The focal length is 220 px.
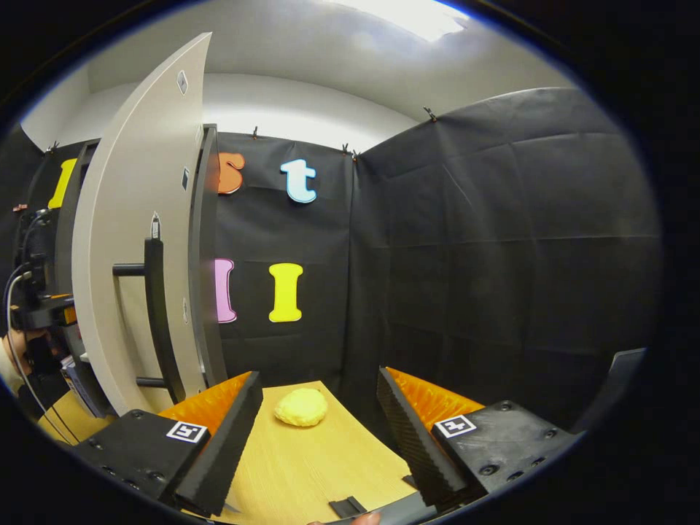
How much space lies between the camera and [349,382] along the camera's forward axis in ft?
2.925

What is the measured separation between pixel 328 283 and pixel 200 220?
2.157 ft

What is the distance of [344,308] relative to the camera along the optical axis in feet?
3.165

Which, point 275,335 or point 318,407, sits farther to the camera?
point 275,335

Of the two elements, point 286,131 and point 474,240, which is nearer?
point 474,240

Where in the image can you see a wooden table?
(314, 467)

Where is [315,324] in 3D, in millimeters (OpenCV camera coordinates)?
(-143, 297, 905)

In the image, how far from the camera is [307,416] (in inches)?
16.77

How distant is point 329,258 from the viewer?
93.3cm

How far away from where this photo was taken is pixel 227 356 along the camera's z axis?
28.46 inches

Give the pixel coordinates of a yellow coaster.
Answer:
(300, 407)

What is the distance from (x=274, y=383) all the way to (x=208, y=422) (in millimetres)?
956

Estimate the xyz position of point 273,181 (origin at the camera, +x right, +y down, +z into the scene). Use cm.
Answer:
(-29.6, -38.0, 80.2)

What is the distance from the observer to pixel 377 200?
2.827 ft

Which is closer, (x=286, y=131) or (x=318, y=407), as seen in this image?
(x=318, y=407)

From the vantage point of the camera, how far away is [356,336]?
89.8cm

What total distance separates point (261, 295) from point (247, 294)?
0.184ft

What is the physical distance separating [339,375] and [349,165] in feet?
3.792

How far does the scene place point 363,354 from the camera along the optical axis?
85.5cm
